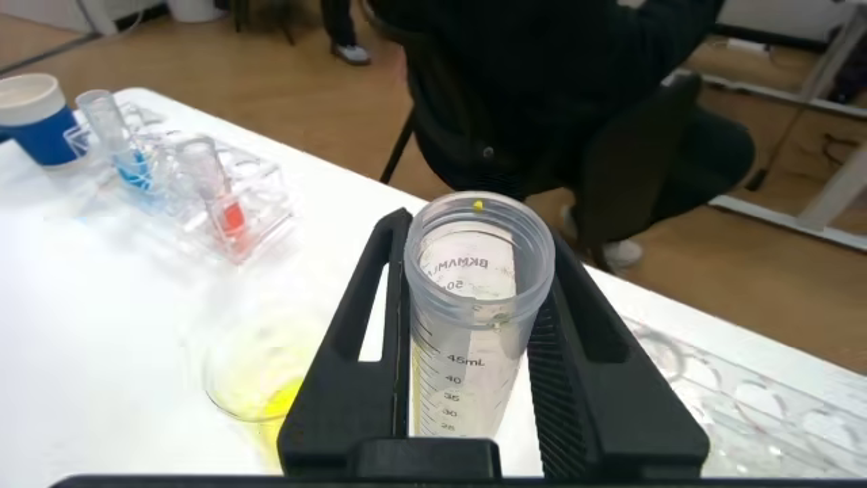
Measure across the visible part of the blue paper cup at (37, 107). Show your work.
Real size: about 10.2 cm
Opposite edges: (37, 73), (37, 161)
Size in the image = 161 - 73 = 88 px
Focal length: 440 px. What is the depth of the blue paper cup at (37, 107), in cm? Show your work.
Distance from the camera = focal length * real size / size in the image = 440 * 10.2 / 88 = 51.0 cm
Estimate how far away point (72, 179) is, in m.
0.52
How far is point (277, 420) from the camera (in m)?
0.33
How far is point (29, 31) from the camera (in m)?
2.57
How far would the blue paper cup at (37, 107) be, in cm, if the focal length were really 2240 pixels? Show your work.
Distance from the camera = focal length * real size / size in the image = 2240 * 10.2 / 88 = 259.6 cm
